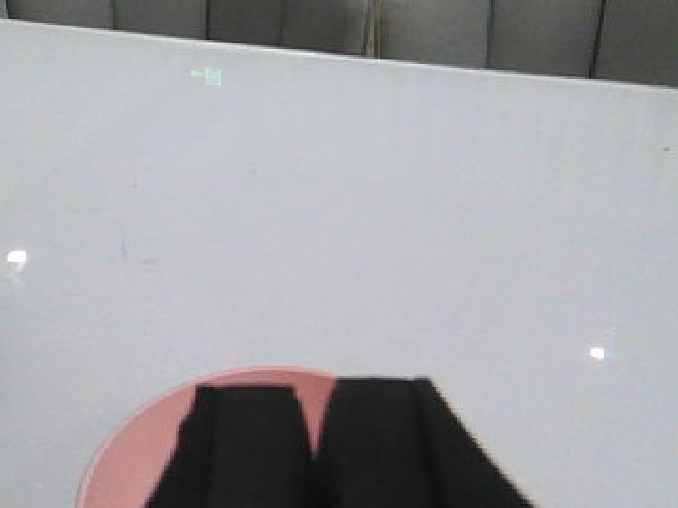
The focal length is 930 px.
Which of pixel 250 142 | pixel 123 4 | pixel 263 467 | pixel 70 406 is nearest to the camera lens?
pixel 263 467

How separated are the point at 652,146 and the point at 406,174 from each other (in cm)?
20.0

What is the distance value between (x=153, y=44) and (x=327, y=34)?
0.824 ft

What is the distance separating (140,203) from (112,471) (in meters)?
0.32

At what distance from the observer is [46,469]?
1.413 feet

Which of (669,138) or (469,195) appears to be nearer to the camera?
(469,195)

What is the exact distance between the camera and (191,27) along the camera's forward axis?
1243 millimetres

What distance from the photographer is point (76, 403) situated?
0.47 m

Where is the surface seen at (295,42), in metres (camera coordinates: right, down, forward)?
(-0.055, -0.267, 1.158)

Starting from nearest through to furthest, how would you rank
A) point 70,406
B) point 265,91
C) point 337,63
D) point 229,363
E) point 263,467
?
point 263,467 < point 70,406 < point 229,363 < point 265,91 < point 337,63

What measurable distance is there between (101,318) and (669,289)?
13.18 inches

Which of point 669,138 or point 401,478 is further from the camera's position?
point 669,138

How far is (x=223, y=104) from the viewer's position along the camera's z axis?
2.626ft

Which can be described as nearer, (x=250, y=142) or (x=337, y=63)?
(x=250, y=142)

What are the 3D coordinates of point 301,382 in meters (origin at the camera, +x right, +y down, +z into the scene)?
(-0.016, 0.055, 0.404)

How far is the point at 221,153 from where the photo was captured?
720mm

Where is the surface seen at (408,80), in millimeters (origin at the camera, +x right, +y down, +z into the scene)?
(65, -160, 855)

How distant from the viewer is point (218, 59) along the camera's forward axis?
894 millimetres

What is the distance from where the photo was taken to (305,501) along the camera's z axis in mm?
95

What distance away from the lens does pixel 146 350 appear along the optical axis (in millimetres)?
507

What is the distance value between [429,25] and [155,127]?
44.3cm

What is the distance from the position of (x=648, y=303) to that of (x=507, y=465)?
0.552ft

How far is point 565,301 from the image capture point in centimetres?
55.5
